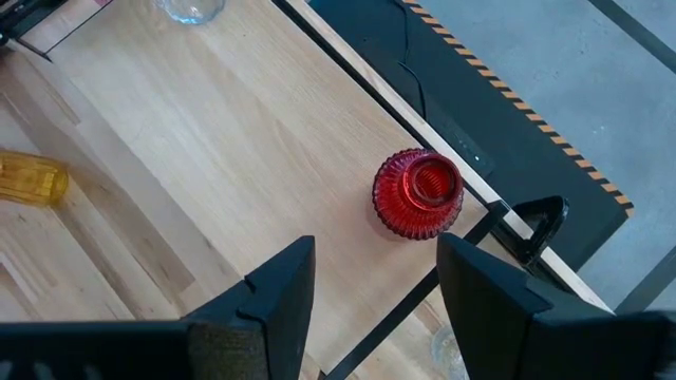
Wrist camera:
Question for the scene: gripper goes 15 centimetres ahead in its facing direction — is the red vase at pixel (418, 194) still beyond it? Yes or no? No
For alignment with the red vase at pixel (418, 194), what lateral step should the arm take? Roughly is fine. Right: 1 inch
